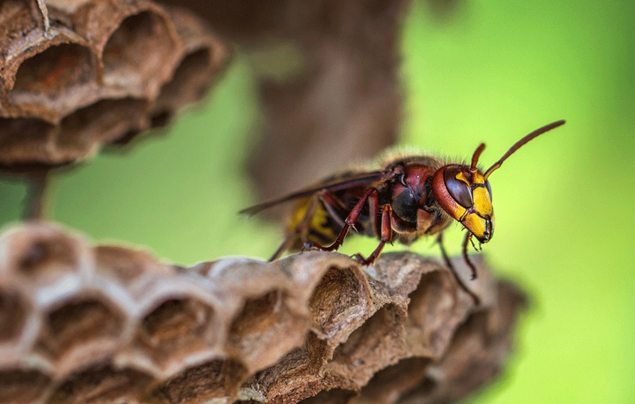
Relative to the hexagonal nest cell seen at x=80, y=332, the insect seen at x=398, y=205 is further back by 2.8 cm.
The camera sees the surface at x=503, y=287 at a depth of 10.6 cm.
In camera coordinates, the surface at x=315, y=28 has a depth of 12.1 cm.
